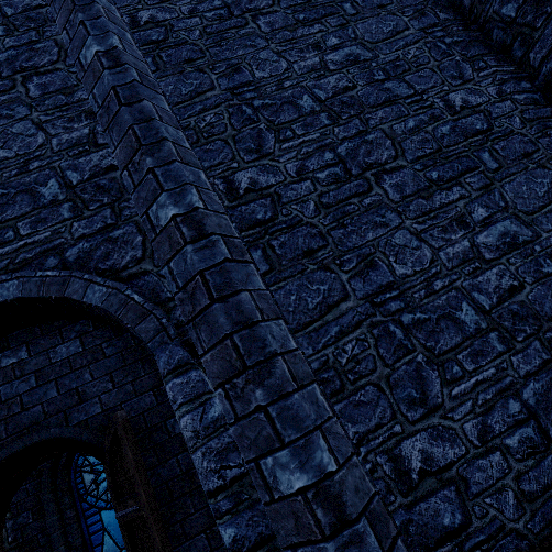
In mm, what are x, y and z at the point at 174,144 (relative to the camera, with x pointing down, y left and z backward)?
(-838, 654, -2230)

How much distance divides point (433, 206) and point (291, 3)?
14.0 ft

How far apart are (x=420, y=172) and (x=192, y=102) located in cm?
319

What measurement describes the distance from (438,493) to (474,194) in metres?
3.51

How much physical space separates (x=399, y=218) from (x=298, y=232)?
50.3 inches

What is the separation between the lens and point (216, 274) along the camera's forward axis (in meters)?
1.85

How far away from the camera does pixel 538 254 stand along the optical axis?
442cm

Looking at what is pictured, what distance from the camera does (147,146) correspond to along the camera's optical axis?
84.5 inches

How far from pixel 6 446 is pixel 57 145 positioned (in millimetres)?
3528

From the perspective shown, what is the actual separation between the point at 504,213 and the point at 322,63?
11.0 ft

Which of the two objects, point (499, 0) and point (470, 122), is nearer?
point (470, 122)

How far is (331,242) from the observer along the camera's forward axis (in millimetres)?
4157

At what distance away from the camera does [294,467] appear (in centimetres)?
151

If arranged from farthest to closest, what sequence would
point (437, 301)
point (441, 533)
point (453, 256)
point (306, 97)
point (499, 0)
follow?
point (499, 0) → point (306, 97) → point (453, 256) → point (437, 301) → point (441, 533)

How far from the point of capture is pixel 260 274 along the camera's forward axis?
2.13m

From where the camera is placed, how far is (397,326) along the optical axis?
3818 millimetres

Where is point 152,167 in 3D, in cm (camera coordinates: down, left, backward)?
(-65, 74, -208)

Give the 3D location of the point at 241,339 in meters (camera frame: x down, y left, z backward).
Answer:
(0.31, 0.17, -1.72)

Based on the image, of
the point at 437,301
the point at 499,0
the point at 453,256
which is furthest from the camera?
the point at 499,0

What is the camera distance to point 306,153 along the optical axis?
468 centimetres

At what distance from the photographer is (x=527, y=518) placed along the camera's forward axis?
3.21 metres

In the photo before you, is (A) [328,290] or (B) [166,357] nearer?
(B) [166,357]

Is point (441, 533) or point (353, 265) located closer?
point (441, 533)
